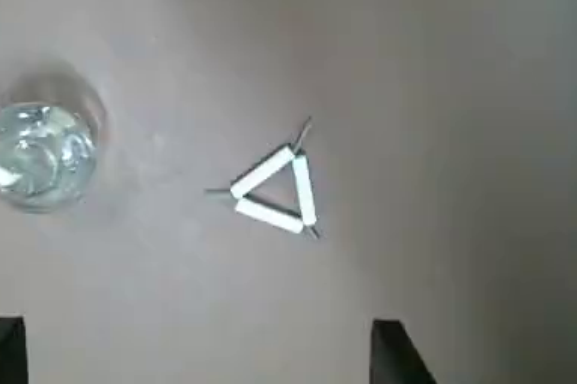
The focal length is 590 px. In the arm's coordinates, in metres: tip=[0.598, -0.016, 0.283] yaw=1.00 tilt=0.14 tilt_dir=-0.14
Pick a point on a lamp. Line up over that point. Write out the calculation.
Lamp: pixel (35, 155)
Spot straight below the gripper: (204, 109)
Error right in the picture ≈ -0.110 m
Error up in the picture ≈ -0.016 m
Picture right, in the arm's axes = (cos(yaw), sin(yaw)) = (cos(1.00), sin(1.00)) = (0.540, 0.841)
Picture up, in the arm's axes = (-sin(yaw), cos(yaw)) = (-0.841, 0.540)
Move = error right × picture right + error up × picture up = -0.110 × (0.540, 0.841) + (-0.016) × (-0.841, 0.540) = (-0.046, -0.101) m
Target = tip + move = (0.598, -0.016) + (-0.046, -0.101) = (0.552, -0.117) m
Length of the move = √((-0.046)² + (-0.101)²) = 0.111 m
Already lined up (within 0.02 m)? 0.111 ≥ 0.02, so no
